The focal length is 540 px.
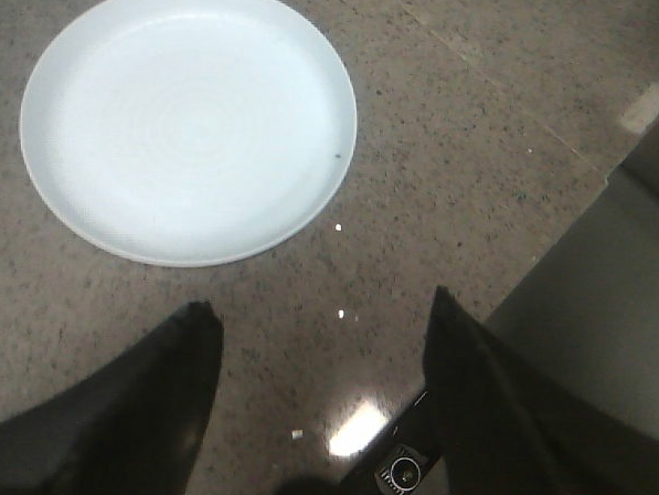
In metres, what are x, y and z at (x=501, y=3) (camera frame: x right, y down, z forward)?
(0.120, -0.169, 0.372)

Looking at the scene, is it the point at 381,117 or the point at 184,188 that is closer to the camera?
the point at 184,188

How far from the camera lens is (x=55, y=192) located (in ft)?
0.94

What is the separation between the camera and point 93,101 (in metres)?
0.32

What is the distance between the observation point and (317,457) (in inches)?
10.77

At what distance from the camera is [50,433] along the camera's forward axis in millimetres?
70

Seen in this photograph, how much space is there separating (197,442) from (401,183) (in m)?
0.24

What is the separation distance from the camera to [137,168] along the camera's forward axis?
0.31 m

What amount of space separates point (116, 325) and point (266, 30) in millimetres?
197

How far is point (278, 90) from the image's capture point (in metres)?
0.33

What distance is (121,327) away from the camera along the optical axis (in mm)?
282

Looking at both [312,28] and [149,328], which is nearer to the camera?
[149,328]

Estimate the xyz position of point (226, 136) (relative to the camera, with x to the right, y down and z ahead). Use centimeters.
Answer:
(-6.1, -6.6, 31.8)

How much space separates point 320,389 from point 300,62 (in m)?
0.20

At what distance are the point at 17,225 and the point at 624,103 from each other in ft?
1.24

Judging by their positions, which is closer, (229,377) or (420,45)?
(229,377)

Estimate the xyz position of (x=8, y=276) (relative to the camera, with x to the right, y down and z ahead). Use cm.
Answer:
(-16.7, 1.5, 28.4)

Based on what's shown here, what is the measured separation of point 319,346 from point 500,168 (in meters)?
0.15

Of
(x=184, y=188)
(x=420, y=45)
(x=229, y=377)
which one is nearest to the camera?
(x=229, y=377)

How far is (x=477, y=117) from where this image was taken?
1.122 ft

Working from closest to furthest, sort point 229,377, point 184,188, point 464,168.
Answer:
point 229,377 < point 184,188 < point 464,168

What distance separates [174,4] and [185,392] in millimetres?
295

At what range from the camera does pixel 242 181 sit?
310 mm
